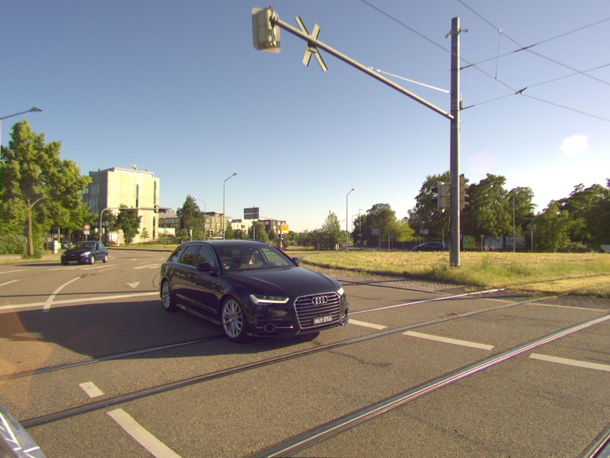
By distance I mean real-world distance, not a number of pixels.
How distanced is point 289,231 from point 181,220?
25.8 metres

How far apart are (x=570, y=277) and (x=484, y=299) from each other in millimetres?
6792

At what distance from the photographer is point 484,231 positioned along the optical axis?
7586 centimetres

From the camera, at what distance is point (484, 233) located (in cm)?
7800

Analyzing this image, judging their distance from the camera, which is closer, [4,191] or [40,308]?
[40,308]

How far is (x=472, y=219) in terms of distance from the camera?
3050 inches

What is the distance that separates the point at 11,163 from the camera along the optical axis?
1142 inches

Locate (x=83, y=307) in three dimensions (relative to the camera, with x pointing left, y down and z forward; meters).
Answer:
(5.35, 1.84, 9.15)

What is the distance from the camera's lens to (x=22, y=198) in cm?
3075

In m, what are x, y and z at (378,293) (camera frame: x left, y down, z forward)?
(-2.19, 1.86, 11.37)

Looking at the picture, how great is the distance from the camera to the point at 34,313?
8536 millimetres

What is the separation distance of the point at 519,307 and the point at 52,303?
11.7 meters

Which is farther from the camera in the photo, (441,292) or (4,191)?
(4,191)

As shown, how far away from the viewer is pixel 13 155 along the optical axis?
29023 millimetres

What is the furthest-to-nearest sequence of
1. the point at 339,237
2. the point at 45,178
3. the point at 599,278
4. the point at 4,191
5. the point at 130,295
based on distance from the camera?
the point at 339,237, the point at 45,178, the point at 4,191, the point at 599,278, the point at 130,295

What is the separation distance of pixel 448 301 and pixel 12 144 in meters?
33.6

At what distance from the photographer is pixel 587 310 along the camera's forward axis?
813 cm

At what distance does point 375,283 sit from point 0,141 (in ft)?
89.0

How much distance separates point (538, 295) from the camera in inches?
404

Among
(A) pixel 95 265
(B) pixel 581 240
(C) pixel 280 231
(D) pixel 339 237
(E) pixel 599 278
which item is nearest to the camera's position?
(E) pixel 599 278

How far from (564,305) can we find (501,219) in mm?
79310

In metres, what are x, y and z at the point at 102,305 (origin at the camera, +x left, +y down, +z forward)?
(5.17, 1.90, 9.67)

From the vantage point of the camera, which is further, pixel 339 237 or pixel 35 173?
pixel 339 237
